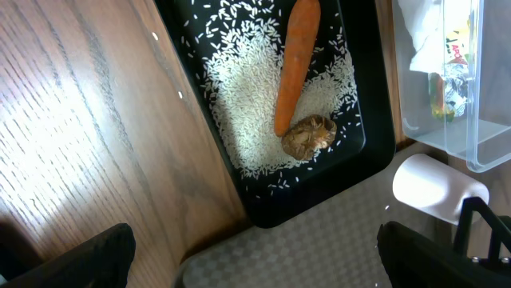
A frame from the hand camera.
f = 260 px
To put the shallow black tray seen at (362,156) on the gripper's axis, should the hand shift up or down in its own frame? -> down
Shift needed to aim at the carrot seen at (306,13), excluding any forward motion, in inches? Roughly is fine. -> 2 in right, then 3 in up
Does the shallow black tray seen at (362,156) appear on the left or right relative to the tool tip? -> right
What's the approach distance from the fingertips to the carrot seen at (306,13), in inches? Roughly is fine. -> roughly 8 in
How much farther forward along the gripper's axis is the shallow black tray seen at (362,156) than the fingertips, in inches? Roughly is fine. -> roughly 9 in
